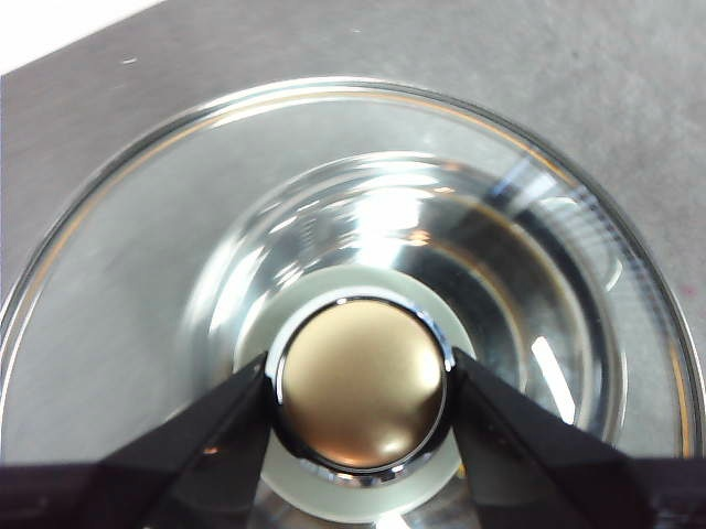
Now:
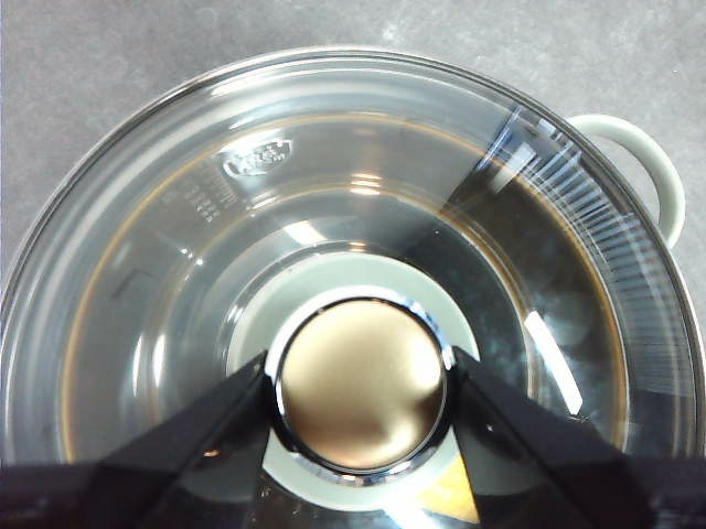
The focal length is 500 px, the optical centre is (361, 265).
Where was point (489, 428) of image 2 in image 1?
on the gripper
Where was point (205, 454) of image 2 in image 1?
on the gripper
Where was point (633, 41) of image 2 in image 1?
[606, 152]
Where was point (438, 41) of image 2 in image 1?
[462, 146]
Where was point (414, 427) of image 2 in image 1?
moved
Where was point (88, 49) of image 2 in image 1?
[213, 138]
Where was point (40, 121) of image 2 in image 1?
[174, 186]
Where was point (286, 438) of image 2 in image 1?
on the gripper
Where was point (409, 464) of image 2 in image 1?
moved
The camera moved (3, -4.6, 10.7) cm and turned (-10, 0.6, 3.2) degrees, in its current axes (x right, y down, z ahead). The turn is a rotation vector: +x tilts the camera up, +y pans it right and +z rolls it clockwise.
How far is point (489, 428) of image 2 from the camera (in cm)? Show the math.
Same point in image 1: it moves with the camera, so can't triangulate
Estimated depth ≈ 9.0 cm
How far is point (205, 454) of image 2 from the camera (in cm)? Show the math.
Same point in image 1: it moves with the camera, so can't triangulate
Estimated depth ≈ 7.8 cm
